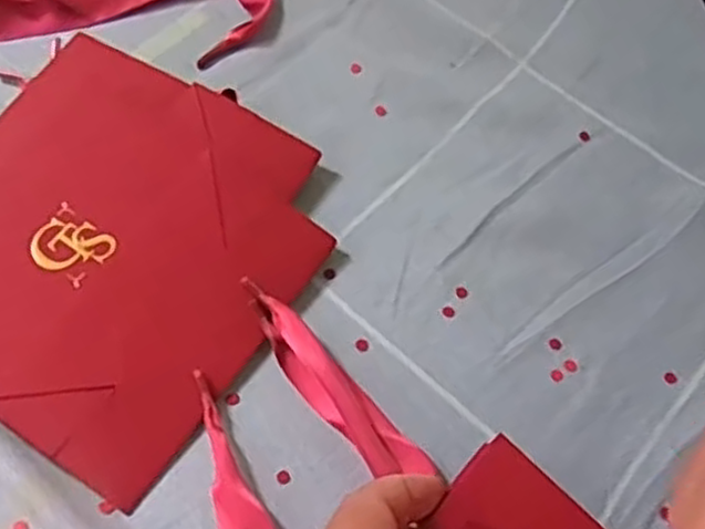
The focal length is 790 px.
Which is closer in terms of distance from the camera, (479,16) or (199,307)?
(199,307)

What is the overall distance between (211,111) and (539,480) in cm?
21.4

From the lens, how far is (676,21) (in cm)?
42.6

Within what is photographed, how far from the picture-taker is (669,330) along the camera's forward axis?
341 mm

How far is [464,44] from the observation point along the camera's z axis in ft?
1.37

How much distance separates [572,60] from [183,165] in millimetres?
211

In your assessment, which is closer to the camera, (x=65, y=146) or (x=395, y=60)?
(x=65, y=146)

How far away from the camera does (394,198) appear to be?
36.7 centimetres

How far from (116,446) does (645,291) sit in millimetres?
231

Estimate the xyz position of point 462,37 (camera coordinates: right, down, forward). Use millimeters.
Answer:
(59, -122, 422)

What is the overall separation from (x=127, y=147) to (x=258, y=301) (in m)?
0.09

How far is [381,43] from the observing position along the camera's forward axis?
16.35 inches

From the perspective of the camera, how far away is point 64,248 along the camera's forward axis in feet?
1.08

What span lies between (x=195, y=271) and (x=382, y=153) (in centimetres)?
11.3

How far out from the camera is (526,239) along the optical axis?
0.36 m

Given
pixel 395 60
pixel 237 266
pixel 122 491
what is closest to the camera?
pixel 122 491

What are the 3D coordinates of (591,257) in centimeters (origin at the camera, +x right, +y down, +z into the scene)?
(10.8, -0.3, 35.7)

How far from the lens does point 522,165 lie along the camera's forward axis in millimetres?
383

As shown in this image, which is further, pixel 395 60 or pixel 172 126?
pixel 395 60

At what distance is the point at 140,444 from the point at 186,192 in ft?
0.35

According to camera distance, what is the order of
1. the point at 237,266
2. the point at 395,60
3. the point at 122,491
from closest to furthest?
1. the point at 122,491
2. the point at 237,266
3. the point at 395,60

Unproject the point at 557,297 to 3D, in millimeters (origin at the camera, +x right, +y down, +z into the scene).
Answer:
(90, 14, 347)

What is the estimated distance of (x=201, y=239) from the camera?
333 millimetres
